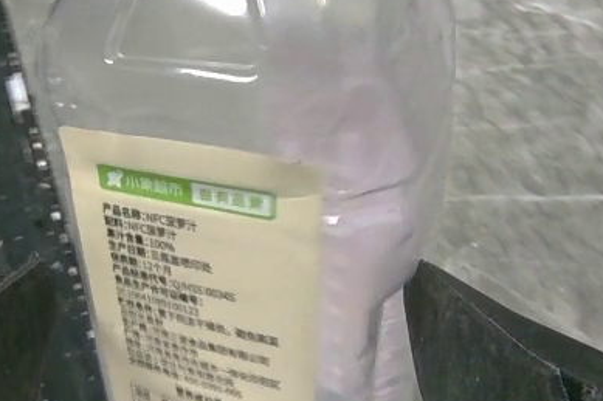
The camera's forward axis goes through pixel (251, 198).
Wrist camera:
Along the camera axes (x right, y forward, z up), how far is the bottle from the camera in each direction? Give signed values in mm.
(1, 95, 30)
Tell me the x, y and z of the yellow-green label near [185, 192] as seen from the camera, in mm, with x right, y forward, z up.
(-12, 110, 1)
